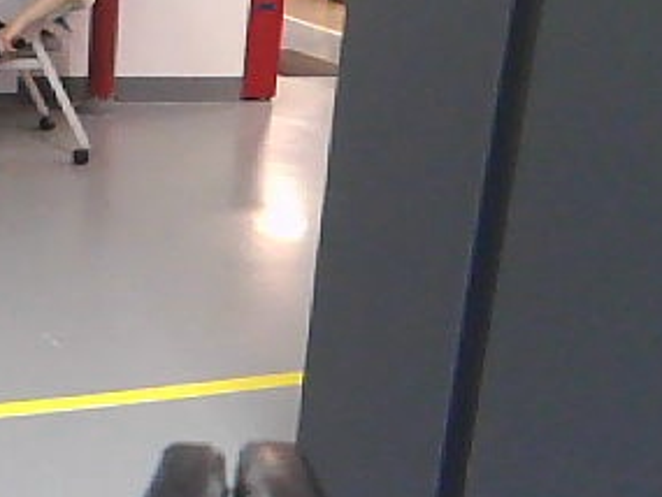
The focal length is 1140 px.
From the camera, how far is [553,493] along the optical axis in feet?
4.400

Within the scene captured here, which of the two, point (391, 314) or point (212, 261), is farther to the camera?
point (212, 261)

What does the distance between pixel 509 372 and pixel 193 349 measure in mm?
1246

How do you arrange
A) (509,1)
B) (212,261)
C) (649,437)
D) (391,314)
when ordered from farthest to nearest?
1. (212,261)
2. (391,314)
3. (509,1)
4. (649,437)

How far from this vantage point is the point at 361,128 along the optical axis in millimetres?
1640

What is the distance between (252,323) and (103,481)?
0.823 m

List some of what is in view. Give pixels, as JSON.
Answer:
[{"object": "chair", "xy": [36, 63]}]

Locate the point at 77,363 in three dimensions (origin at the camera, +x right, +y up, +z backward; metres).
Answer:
(-0.533, -0.246, -2.391)

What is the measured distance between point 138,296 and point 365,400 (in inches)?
48.30

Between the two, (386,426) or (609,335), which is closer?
(609,335)

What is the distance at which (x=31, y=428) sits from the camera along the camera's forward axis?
2086 mm

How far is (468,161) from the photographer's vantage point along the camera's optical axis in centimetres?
143.0

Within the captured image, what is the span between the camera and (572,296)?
1292mm

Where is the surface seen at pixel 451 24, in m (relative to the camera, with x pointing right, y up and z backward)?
(0.148, 0.277, -1.439)

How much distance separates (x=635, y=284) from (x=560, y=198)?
0.444 ft

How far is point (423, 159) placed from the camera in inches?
59.44

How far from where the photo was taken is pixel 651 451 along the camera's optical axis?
120.8 cm

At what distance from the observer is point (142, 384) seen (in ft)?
7.642
